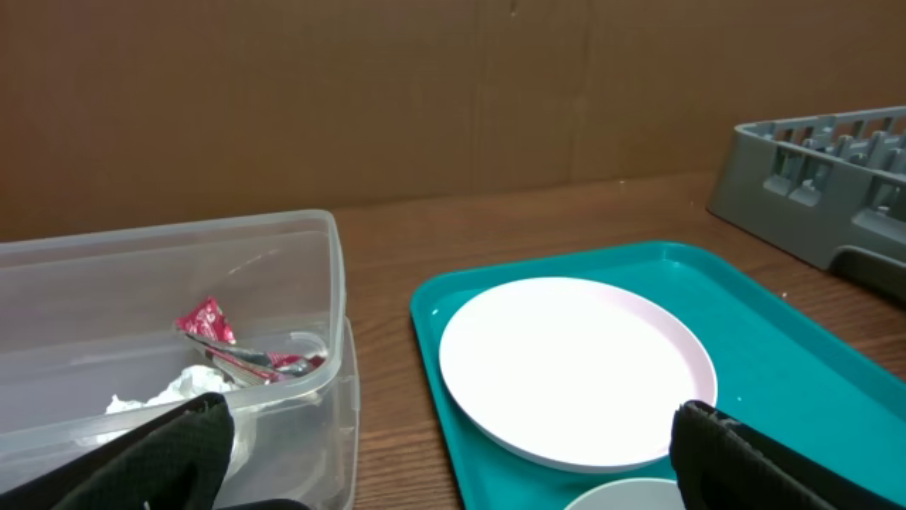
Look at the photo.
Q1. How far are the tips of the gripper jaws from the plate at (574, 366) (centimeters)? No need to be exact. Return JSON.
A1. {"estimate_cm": 26}

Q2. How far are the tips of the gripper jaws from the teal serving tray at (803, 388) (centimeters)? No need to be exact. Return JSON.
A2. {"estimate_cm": 34}

